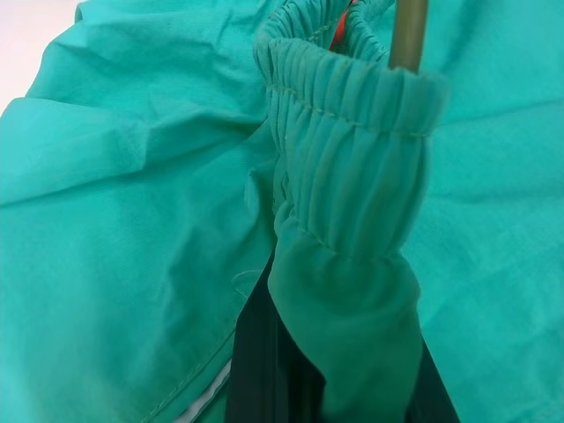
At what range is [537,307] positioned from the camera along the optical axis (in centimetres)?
10.6

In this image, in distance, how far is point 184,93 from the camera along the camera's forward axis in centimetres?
11.3

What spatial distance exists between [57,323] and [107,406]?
0.028m

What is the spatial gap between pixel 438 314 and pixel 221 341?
6.6cm

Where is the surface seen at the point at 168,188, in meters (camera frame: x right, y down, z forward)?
(-0.035, -0.008, 0.107)

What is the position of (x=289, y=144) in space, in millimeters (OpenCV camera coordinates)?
(1, -13, 65)

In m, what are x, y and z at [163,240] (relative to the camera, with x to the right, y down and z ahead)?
(-0.034, 0.008, 0.100)

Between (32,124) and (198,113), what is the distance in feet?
0.188

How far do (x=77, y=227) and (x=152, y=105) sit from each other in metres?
0.045

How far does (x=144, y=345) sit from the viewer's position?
0.089 m

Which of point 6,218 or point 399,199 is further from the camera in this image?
point 6,218

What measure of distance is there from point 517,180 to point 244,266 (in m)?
0.089

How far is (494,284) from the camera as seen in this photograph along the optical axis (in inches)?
4.18

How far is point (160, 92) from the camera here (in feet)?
0.373

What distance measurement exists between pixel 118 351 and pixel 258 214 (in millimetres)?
52

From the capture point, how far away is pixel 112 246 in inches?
3.98

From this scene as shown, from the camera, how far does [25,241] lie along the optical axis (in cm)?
10.6

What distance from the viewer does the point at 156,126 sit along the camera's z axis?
4.14 inches

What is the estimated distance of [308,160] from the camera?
6.1 cm

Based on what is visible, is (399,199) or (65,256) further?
(65,256)

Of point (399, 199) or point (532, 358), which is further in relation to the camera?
point (532, 358)
